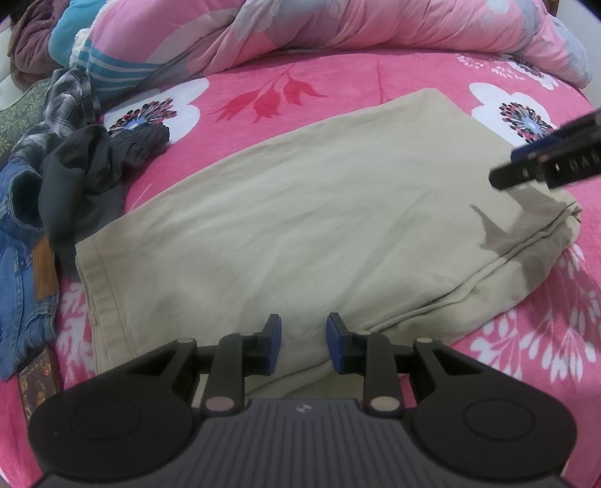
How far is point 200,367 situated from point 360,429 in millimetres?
62

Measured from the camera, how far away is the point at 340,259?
0.564 ft

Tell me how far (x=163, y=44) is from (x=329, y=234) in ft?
1.229

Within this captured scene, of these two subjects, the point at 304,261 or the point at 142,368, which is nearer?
the point at 142,368

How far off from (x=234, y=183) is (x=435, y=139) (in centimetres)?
18.8

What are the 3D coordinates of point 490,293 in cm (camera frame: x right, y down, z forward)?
(12.5, 2.2, 15.7)

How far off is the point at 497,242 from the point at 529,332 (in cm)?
7.1

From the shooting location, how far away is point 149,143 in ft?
0.811

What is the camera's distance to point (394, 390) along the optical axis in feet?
0.214

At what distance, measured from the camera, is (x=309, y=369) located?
0.470ft

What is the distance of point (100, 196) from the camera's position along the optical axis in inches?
8.38

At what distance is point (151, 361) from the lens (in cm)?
7.8

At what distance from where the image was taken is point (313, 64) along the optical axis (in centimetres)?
34.0

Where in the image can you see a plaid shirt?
(67,101)

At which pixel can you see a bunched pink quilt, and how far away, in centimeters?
(338, 33), 32.4 centimeters

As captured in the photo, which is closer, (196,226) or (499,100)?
(196,226)

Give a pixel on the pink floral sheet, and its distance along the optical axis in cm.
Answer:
[262, 82], 32.4 cm

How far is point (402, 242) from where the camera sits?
0.177m

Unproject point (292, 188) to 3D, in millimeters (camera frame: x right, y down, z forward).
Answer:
(-7, -52, 199)

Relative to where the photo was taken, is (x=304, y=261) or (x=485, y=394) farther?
(x=304, y=261)

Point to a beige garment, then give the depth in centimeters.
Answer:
(300,195), 19.5 centimeters

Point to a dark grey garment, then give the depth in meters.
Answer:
[75, 180], 0.171 meters
